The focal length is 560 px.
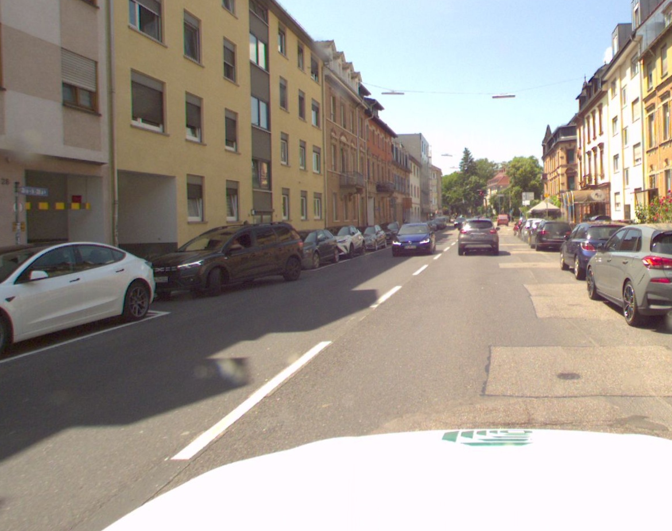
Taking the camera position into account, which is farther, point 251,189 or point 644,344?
point 251,189

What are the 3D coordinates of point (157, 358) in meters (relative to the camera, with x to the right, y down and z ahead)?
(-1.98, 1.06, 7.48)

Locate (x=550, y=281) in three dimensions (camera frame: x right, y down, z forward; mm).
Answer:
(5278, 444, 13015)

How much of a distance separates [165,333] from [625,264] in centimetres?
699

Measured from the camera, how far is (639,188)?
30.3m

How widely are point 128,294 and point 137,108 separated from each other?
925 centimetres

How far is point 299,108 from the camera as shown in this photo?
31.6 metres

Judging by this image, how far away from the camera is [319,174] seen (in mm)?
35656

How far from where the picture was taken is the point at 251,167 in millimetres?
25451

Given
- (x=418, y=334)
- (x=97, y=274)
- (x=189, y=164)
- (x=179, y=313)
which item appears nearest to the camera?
(x=418, y=334)

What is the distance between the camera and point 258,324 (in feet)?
30.5

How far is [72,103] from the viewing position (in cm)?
1474

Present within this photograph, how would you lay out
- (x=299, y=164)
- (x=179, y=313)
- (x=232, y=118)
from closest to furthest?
(x=179, y=313) → (x=232, y=118) → (x=299, y=164)

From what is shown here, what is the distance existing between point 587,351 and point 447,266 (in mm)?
12596

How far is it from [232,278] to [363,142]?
111ft

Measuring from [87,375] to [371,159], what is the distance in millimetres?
44739

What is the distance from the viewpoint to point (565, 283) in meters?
12.6

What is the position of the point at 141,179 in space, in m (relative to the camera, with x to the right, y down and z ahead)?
(-5.94, -2.82, 20.03)

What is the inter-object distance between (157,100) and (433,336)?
14.5 m

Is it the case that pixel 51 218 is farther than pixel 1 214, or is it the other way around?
pixel 51 218

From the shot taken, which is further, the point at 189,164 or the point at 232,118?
the point at 232,118

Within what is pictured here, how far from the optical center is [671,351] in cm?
654

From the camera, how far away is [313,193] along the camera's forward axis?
1331 inches
